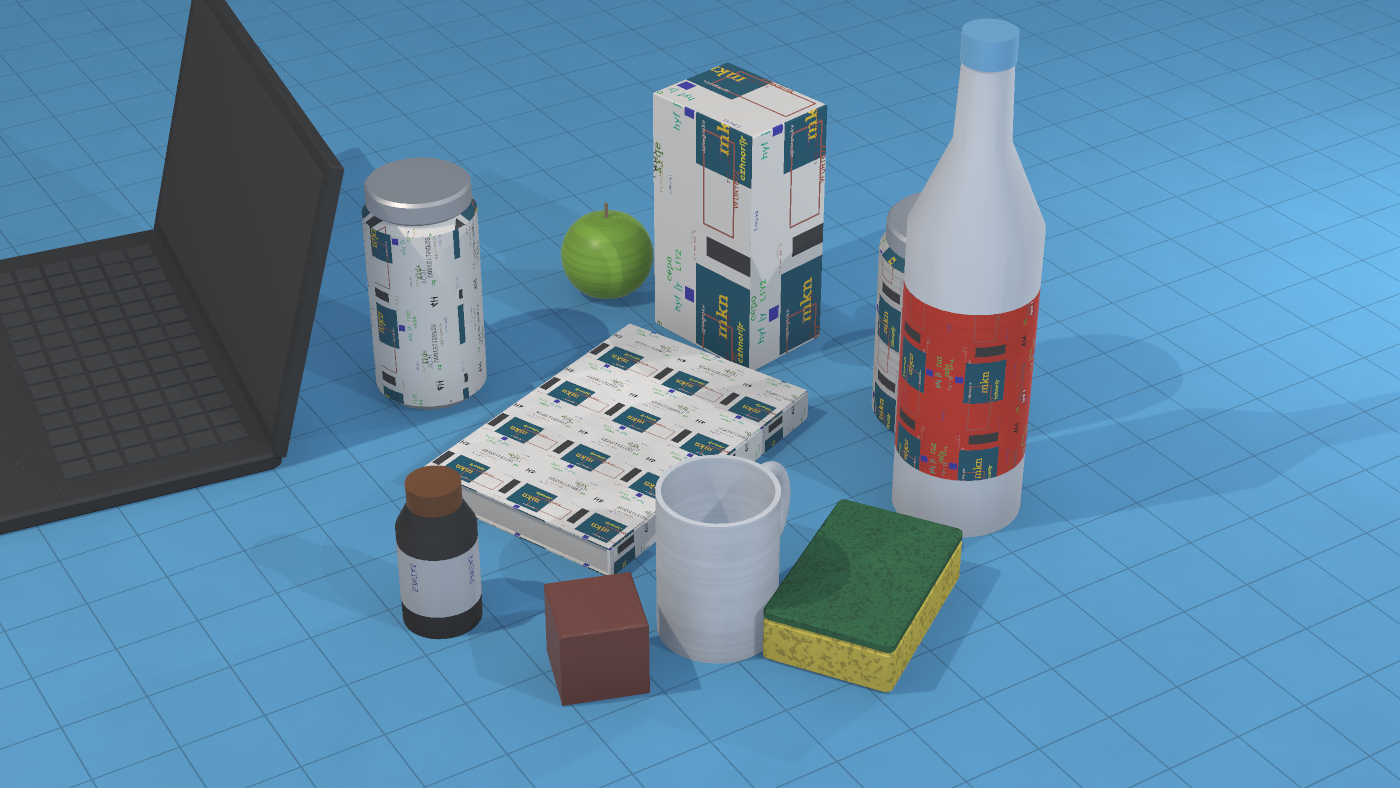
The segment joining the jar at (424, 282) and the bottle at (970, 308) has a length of 0.3 metres.
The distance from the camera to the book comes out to 1.4 metres.
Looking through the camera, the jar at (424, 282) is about 1.4 metres away.
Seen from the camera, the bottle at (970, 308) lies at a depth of 1.3 metres.
